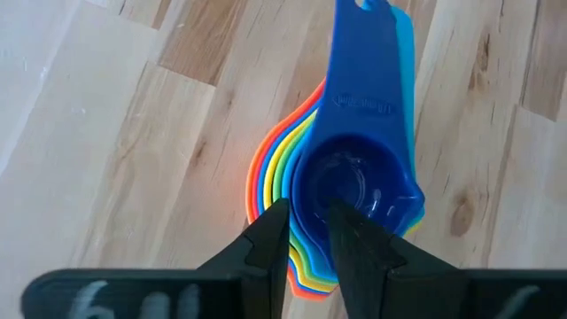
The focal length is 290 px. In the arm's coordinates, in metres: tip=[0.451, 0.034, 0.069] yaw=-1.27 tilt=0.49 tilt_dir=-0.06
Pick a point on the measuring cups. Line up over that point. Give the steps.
Measuring cups: pixel (292, 185)
Going straight down, the gripper lands at: (305, 210)
Error right in the image ≈ -0.005 m
Error up in the image ≈ 0.010 m
Image right, in the arm's axes = (cos(yaw), sin(yaw)) = (cos(-1.27), sin(-1.27)) = (0.296, -0.955)
Image up, in the arm's axes = (-sin(yaw), cos(yaw)) = (0.955, 0.296)
Move = error right * image right + error up * image up = -0.005 * (0.296, -0.955) + 0.010 * (0.955, 0.296) = (0.008, 0.008) m
Goal = tip + move = (0.451, 0.034) + (0.008, 0.008) = (0.459, 0.042) m
Distance to move = sqrt(0.008^2 + 0.008^2) = 0.011 m
Lined up already (within 0.02 m)? 0.011 < 0.02, so yes
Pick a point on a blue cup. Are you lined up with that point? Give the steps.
Blue cup: pixel (355, 177)
Going straight down, the gripper lands at: (305, 210)
Error right in the image ≈ 0.027 m
Error up in the image ≈ 0.014 m
Image right, in the arm's axes = (cos(yaw), sin(yaw)) = (cos(-1.27), sin(-1.27)) = (0.296, -0.955)
Image up, in the arm's axes = (-sin(yaw), cos(yaw)) = (0.955, 0.296)
Move = error right * image right + error up * image up = 0.027 * (0.296, -0.955) + 0.014 * (0.955, 0.296) = (0.021, -0.022) m
Goal = tip + move = (0.451, 0.034) + (0.021, -0.022) = (0.472, 0.012) m
Distance to move = sqrt(0.021^2 + (-0.022)^2) = 0.030 m
Lined up (within 0.02 m)? 0.030 >= 0.02, so no
